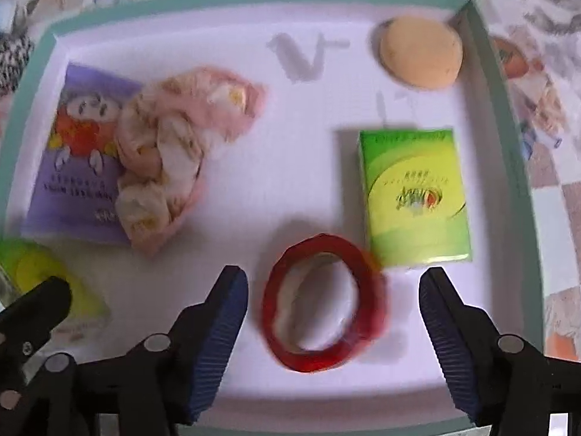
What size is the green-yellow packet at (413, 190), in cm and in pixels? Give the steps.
Actual size ≈ 6.1 cm
Opposite edges: (407, 129), (422, 264)
Size in pixels = √((422 − 407)² + (264 − 129)²) = 136 px
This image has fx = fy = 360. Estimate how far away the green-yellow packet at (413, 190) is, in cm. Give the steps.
Distance = focal length × actual size / size in pixels = 360 × 6.1 / 136 = 16.1 cm
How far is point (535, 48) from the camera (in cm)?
22.0
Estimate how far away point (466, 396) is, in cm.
6.8
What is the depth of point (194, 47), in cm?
20.5
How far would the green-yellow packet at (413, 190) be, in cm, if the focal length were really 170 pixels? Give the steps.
Distance = focal length × actual size / size in pixels = 170 × 6.1 / 136 = 7.6 cm
